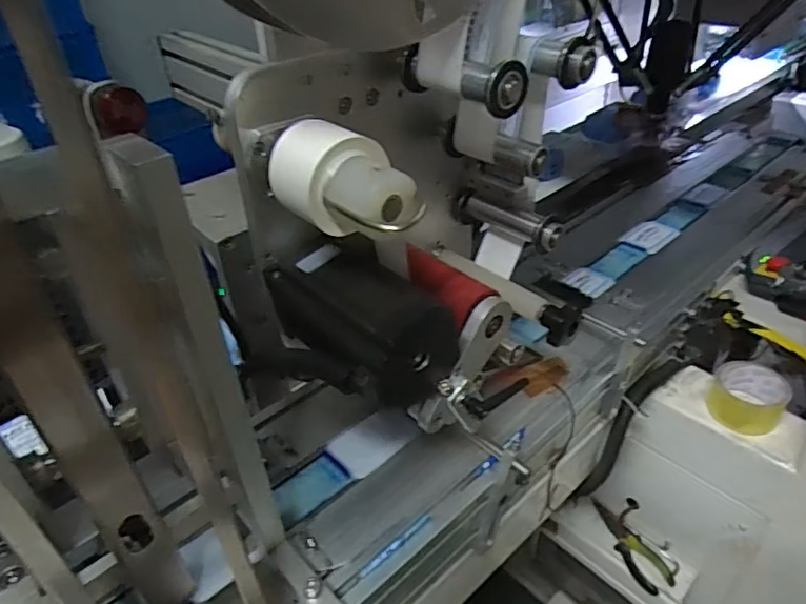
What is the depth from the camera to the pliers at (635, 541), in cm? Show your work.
Opposite edges: (593, 498), (657, 595)
True size across the line of sight ≈ 18.2 cm
Size in pixels = √((657 − 593)² + (595 − 498)²) = 116 px
Focal length ≈ 590 px
Depth = focal length × true size ÷ size in pixels = 590 × 18.2 ÷ 116 = 92.6 cm
